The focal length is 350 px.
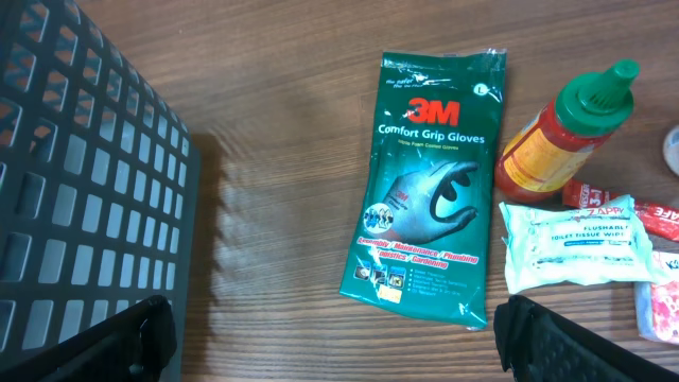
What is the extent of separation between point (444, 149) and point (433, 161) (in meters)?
0.019

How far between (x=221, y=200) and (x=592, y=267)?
385 mm

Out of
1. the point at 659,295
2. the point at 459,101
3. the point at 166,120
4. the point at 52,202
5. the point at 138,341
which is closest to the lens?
the point at 138,341

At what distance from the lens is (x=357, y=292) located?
1.104 feet

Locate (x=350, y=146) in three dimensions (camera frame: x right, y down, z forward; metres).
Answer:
(0.011, -0.053, 0.405)

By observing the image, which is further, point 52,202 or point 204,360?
point 204,360

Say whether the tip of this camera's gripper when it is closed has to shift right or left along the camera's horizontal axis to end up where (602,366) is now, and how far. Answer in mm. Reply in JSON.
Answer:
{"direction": "right", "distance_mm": 48}

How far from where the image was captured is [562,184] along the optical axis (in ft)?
0.984

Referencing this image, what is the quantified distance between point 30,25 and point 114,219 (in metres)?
0.138

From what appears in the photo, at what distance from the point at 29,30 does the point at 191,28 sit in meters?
0.337

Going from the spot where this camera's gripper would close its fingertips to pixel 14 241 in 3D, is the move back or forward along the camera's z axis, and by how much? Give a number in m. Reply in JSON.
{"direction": "forward", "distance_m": 0.099}

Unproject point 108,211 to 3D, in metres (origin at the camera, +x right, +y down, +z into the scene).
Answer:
(-0.180, 0.015, 0.265)

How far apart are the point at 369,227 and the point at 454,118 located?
0.499ft

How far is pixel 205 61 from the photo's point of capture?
488mm

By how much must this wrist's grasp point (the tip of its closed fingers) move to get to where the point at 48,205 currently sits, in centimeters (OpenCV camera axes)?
(-18.4, -2.5, 12.0)

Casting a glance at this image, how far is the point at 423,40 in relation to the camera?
0.431 metres

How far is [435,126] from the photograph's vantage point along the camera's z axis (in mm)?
376

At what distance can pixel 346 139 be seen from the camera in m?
0.409

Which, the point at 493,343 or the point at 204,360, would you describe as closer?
the point at 493,343

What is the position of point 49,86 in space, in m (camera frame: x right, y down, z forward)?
(-0.188, -0.068, 0.220)

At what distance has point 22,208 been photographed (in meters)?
0.199

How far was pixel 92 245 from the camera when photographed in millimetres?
247

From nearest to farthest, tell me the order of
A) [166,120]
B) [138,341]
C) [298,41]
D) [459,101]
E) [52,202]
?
[138,341] → [52,202] → [166,120] → [459,101] → [298,41]

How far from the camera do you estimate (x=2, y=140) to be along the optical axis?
0.624 feet

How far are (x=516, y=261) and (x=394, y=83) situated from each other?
232 mm

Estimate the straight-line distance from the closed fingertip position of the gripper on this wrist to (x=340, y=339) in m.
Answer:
0.273

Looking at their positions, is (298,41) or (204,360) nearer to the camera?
(204,360)
